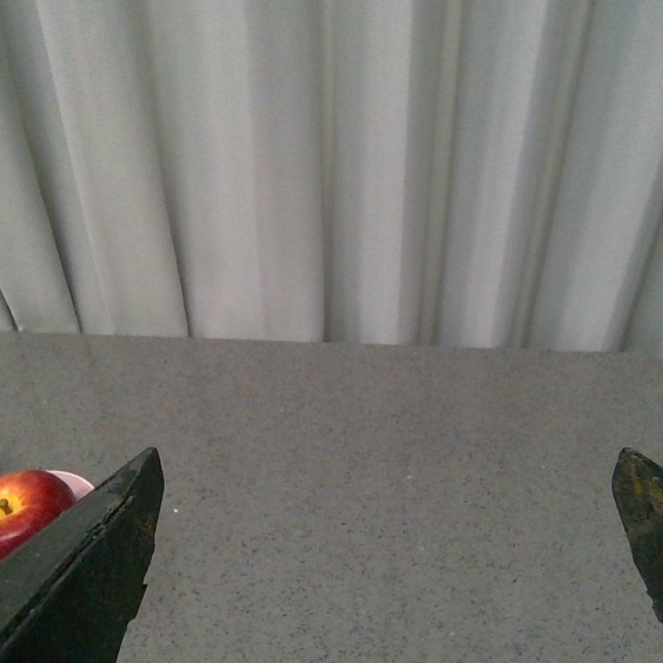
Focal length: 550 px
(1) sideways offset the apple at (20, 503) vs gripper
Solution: It comes to 0.213 m to the left.
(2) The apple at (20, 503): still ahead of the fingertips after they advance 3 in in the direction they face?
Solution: yes
